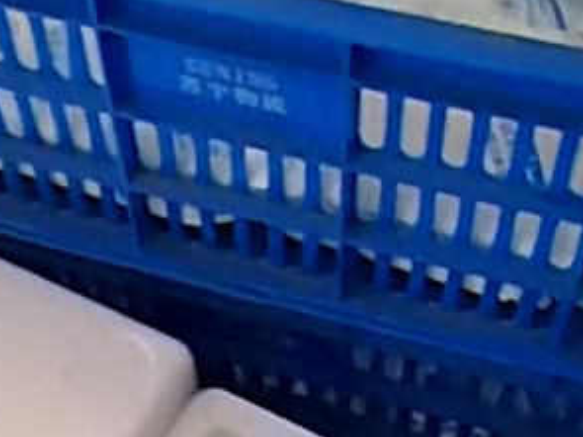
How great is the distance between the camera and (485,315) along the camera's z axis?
49.5cm

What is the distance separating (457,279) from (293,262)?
7.6 cm

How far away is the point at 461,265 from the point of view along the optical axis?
48.3 centimetres

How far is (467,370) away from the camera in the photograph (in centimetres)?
53.6

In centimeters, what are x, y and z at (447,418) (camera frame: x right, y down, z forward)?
(8.2, 10.4, 57.9)

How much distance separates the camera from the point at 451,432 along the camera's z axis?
0.593 meters

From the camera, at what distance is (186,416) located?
50.8 cm

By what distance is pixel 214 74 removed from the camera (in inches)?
17.35

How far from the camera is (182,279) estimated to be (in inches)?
21.22

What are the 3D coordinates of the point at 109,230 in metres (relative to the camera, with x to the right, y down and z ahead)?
(-0.087, 0.006, 0.538)

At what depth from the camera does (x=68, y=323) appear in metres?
0.509

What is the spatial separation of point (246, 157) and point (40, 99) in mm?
95

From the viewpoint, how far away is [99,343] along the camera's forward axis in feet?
1.653

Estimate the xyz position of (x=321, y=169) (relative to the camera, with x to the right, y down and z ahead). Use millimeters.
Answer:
(13, -21, 469)

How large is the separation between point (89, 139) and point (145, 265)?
0.073m

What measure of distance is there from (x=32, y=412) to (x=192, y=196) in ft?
0.380
